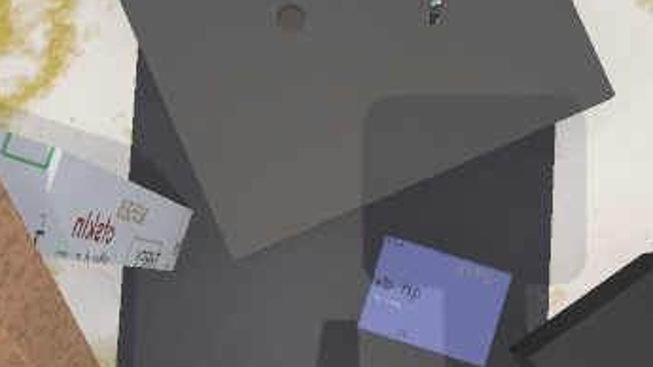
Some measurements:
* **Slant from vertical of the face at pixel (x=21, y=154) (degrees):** 90
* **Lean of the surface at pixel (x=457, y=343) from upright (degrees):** 90
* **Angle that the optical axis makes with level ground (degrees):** 81
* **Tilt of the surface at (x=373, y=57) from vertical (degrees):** 90
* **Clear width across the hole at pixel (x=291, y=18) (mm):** 15
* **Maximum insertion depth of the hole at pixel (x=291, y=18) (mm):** 7
